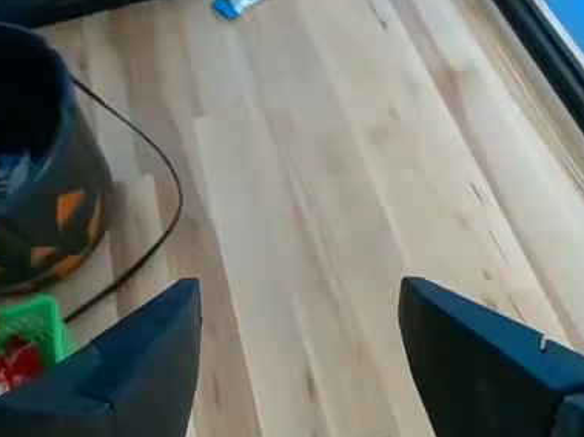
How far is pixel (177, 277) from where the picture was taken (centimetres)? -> It's roughly 38.8 cm from the lens.
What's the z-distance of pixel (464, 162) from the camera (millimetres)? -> 425 mm or so.
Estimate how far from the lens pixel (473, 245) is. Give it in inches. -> About 15.4 in.
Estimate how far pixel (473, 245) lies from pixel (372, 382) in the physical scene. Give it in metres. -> Roughly 0.132 m in a straight line.
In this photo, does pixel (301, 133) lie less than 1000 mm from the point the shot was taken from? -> yep
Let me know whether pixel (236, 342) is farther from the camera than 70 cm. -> nope
